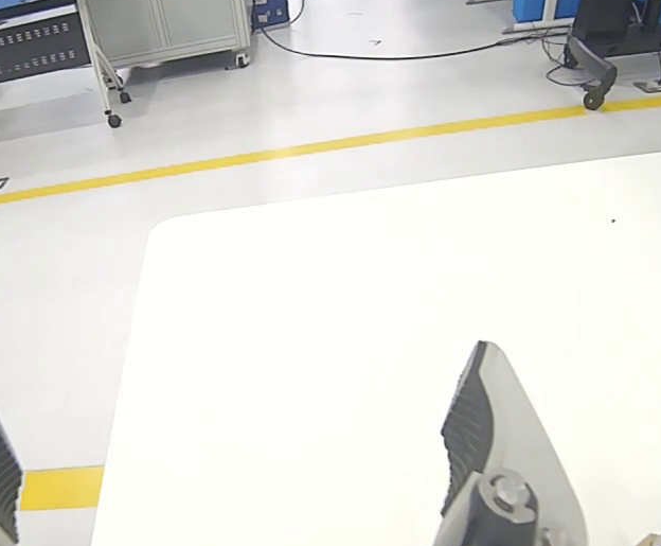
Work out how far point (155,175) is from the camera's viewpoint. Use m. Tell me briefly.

The camera sees point (155,175) at a depth of 2.01 meters.

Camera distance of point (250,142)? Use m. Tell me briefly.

Seen from the camera, point (250,142) lies at a depth of 2.21 meters.

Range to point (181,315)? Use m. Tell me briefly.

Point (181,315) appears at a camera distance of 0.40 meters.

